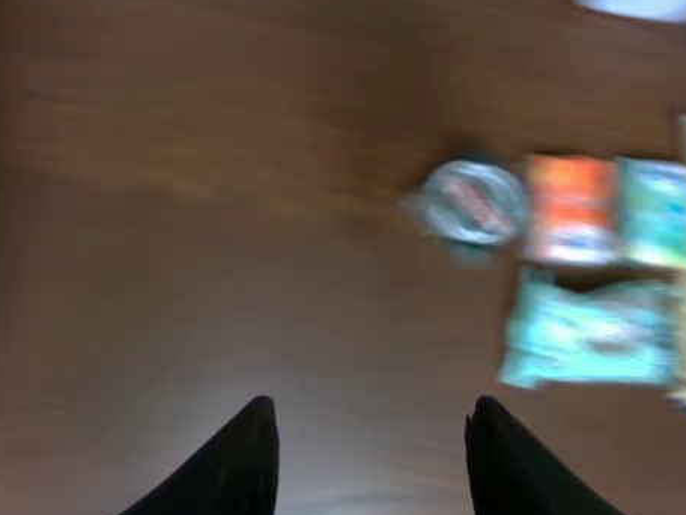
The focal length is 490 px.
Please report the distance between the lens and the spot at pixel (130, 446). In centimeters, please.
Roughly 33.2 cm.
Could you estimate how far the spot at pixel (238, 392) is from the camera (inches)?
Depth: 13.3 in.
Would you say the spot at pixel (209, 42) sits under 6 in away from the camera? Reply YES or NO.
NO
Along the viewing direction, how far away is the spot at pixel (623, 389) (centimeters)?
Somewhere near 35.0 cm.
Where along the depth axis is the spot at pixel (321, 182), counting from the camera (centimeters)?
Estimated at 35.3 cm.
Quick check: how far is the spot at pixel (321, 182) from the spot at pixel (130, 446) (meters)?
0.220 m or so.
